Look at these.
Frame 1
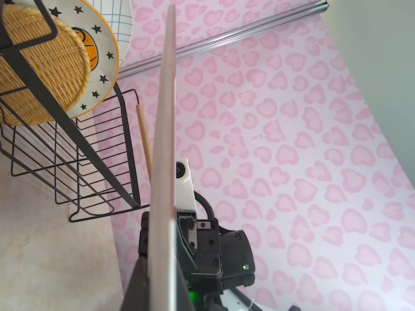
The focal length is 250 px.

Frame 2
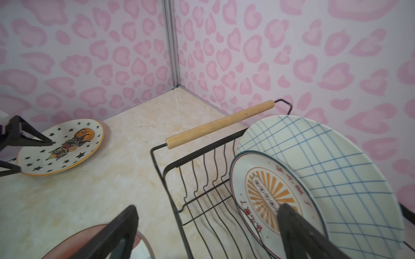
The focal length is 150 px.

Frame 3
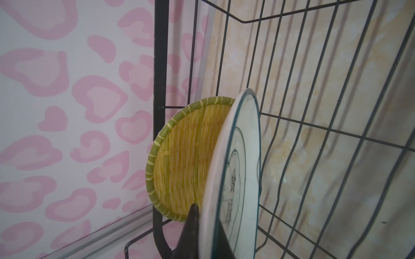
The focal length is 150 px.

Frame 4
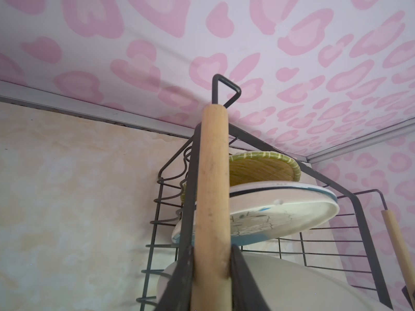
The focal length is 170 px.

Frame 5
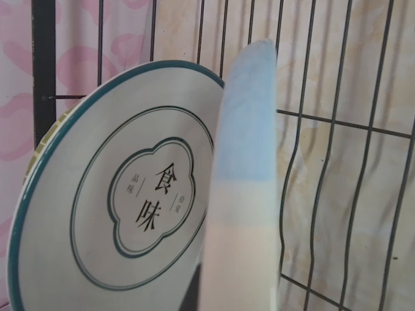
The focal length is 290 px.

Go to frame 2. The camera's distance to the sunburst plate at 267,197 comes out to 280 mm.
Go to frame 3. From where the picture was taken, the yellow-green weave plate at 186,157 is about 192 mm away.
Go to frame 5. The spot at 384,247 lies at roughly 225 mm from the camera.
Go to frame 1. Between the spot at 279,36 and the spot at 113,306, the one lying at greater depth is the spot at 279,36.
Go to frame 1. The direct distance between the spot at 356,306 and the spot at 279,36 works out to 844 mm.
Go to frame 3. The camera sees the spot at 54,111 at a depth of 211 mm.
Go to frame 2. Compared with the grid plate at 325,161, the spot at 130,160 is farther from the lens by 239 mm.
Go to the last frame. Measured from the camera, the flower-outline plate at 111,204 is 202 mm away.
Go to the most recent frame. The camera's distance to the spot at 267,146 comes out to 68 mm.
